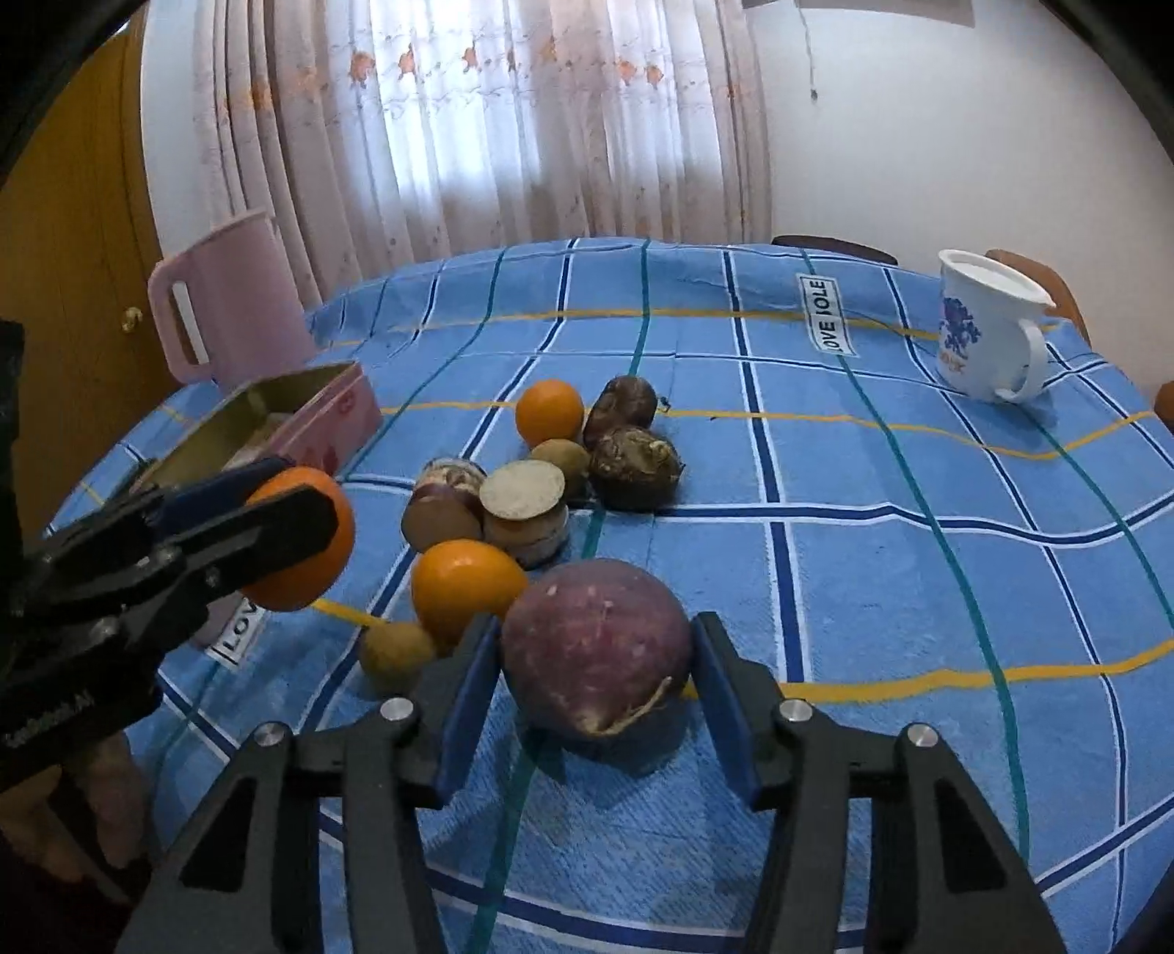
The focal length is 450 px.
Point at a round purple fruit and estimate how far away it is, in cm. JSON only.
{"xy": [599, 646], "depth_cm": 9.5}
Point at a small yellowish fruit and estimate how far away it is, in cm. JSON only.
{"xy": [396, 652], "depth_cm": 12.6}
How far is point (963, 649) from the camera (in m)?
0.108
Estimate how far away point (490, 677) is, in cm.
10.3
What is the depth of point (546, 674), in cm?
9.7
